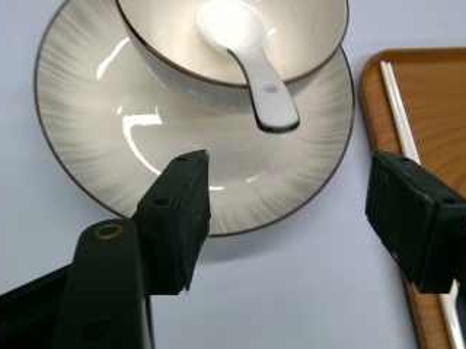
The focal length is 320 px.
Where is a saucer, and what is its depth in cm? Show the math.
Position in the image: (123, 121)
Edges: (35, 90), (341, 156)
Apparent span = sqrt((341 - 35)^2 + (156 - 90)^2) = 313 px
Physical span: about 17.0 cm
Depth = focal length * physical span / apparent span = 320 * 17.0 / 313 = 17.4 cm
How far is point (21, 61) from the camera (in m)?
0.19
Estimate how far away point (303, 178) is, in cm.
19.5
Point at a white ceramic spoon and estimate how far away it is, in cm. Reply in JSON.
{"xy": [230, 23], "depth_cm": 20.5}
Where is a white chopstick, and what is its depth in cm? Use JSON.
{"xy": [404, 131], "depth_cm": 23.0}
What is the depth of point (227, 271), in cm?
18.8
